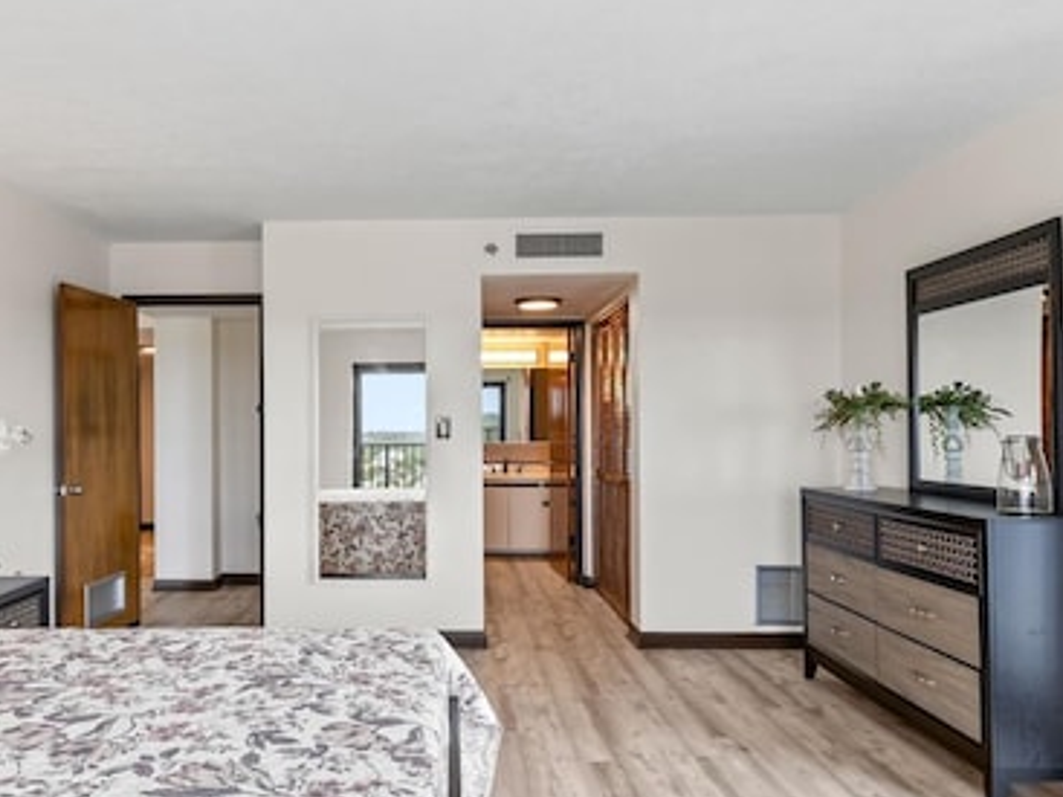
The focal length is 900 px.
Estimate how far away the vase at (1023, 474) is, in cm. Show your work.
Endpoints: (1023, 434), (1023, 515)
True span ≈ 29.7 cm
Apparent span = 515 - 434 = 81 px
Depth = focal length * true span / apparent span = 900 * 29.7 / 81 = 330.0 cm
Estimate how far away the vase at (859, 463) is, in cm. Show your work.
Endpoints: (859, 427), (859, 491)
True span ≈ 31.9 cm
Apparent span = 491 - 427 = 64 px
Depth = focal length * true span / apparent span = 900 * 31.9 / 64 = 448.6 cm
